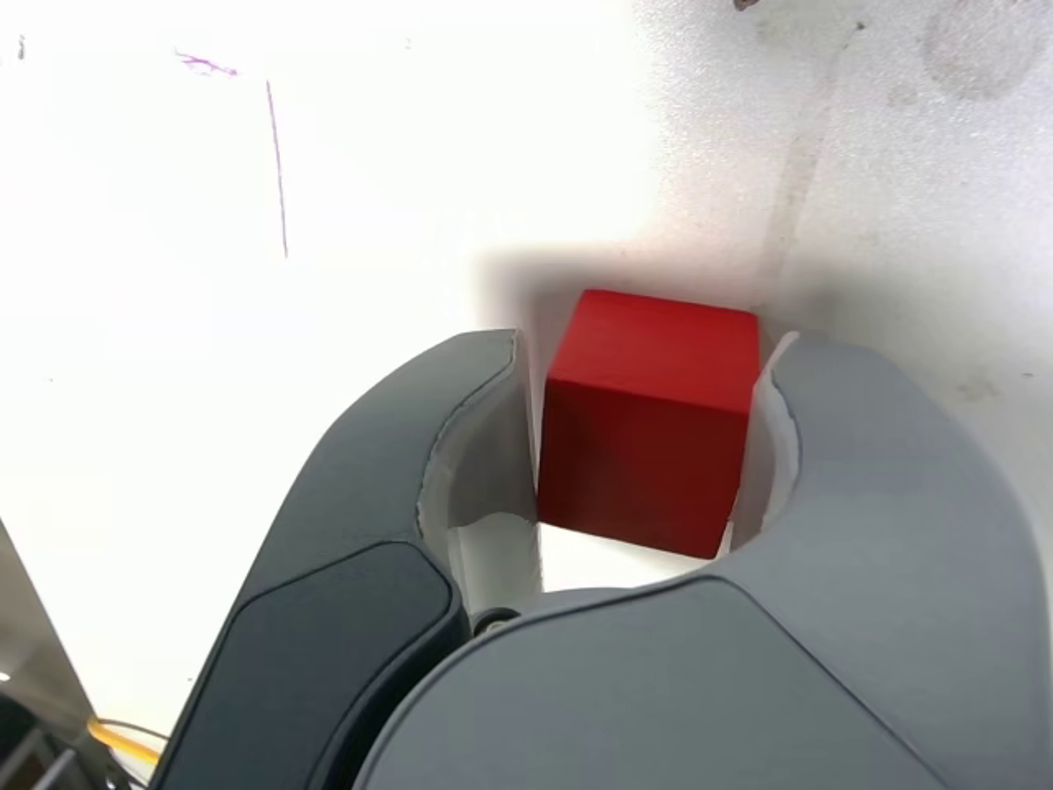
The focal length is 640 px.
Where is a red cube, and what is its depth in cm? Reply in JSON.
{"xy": [649, 385], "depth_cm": 11.7}
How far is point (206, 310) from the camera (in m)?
0.191
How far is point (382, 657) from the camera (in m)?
0.064
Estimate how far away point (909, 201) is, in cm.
12.5
